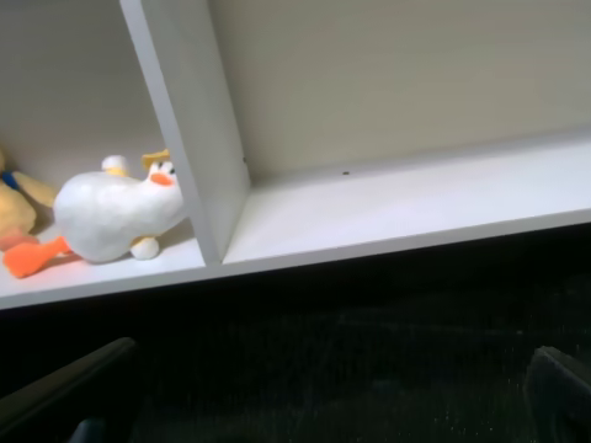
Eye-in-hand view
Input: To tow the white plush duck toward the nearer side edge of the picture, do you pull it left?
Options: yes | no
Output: yes
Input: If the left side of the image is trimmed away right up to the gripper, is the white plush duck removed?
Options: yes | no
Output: yes
